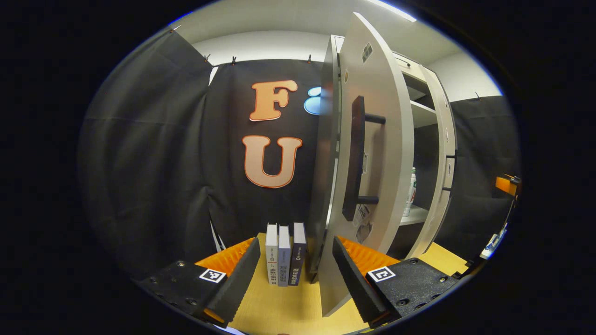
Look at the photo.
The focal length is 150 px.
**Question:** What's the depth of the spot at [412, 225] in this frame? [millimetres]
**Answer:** Approximately 505mm

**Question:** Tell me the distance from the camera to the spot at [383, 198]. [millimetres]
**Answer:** Approximately 137mm

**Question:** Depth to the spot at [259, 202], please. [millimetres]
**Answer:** Approximately 797mm

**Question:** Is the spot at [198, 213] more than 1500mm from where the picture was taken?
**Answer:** No

